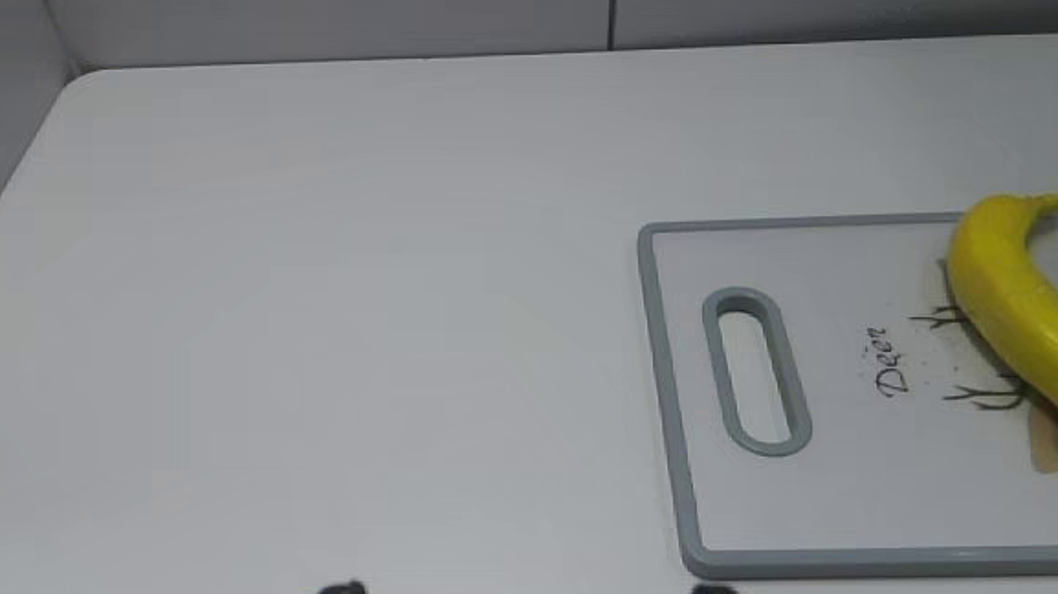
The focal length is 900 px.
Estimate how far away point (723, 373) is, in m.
0.45
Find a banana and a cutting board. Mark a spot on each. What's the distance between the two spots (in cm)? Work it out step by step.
Banana: at (1007, 297), depth ~ 42.7 cm
Cutting board: at (848, 429), depth ~ 41.8 cm
Offset across the image ~ 9.9 cm
Depth offset = 42.7 - 41.8 = 0.9 cm
Straight-line distance = sqrt(offset across the image**2 + depth offset**2) = sqrt(9.9**2 + 0.9**2) = 9.9 cm
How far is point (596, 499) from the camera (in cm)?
40.6
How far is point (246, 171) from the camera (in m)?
0.58
